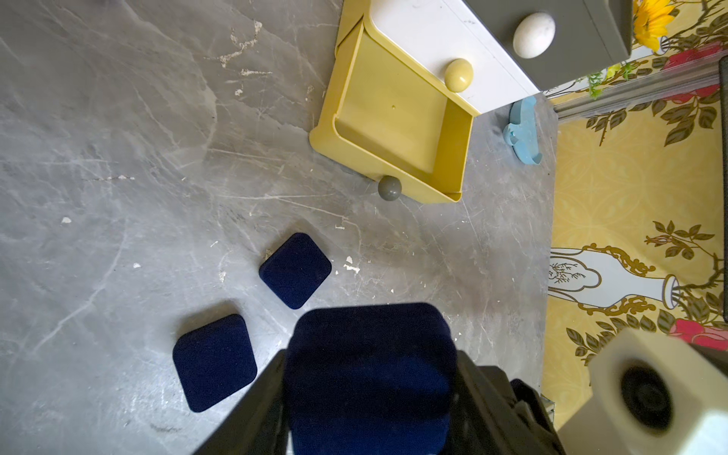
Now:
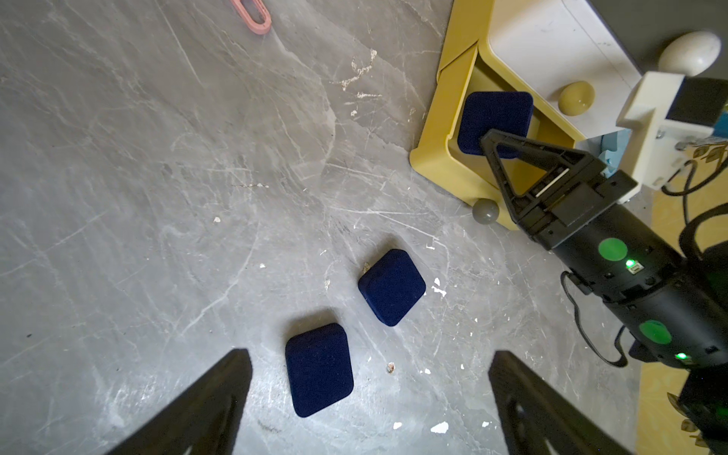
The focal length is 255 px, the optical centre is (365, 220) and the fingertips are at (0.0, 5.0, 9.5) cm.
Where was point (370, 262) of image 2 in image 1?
[272, 249]
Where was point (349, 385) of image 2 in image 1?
[251, 372]
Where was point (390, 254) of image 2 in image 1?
[292, 239]
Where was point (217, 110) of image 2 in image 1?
[49, 92]
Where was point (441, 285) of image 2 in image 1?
[354, 263]
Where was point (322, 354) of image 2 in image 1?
[215, 347]
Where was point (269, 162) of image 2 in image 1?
[132, 150]
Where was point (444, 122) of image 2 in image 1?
[334, 101]
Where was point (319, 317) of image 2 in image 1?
[216, 310]
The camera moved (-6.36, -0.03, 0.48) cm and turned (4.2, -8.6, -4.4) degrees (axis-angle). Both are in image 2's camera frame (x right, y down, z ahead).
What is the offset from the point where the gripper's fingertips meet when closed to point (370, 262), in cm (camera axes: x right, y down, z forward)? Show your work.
In image 1: (272, 249)
Lens distortion: small
With the camera's turn undone = (272, 249) rotated by (-4.2, 8.6, 4.4) degrees = (310, 261)
Disparity in x = 310 - 370 = -60 px
Pixels from centre = 310 - 365 = -55 px
Depth = (focal length * move right - pixels from centre * move ahead) / disparity = (255 * (-6.36) - (-55) * 0.48) / (-60) = (-1621.8 - (-26.4)) / (-60) = -1595.4 / (-60) = 26.6 cm
Right of the camera ~ 0.5 cm
Down from the camera ~ 4.1 cm
Offset = (right, down, depth) - fingertips = (0.5, 4.1, 26.6) - (0.0, 5.0, 9.5) = (0.5, -0.9, 17.1) cm
Would the fingertips close on that exact spot? no
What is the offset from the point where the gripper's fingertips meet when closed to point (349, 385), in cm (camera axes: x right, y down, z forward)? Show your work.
In image 1: (251, 372)
Lens distortion: small
With the camera's turn undone = (251, 372) rotated by (-4.2, 8.6, 4.4) degrees = (279, 381)
Disparity in x = 279 - 349 = -70 px
Pixels from centre = 279 - 365 = -86 px
Depth = (focal length * move right - pixels from centre * move ahead) / disparity = (255 * (-6.36) - (-86) * 0.48) / (-70) = (-1621.8 - (-41.28)) / (-70) = -1580.52 / (-70) = 22.6 cm
Right of the camera ~ -1.5 cm
Down from the camera ~ 13.7 cm
Offset = (right, down, depth) - fingertips = (-1.5, 13.7, 22.6) - (0.0, 5.0, 9.5) = (-1.5, 8.7, 13.1) cm
Would the fingertips close on that exact spot? no
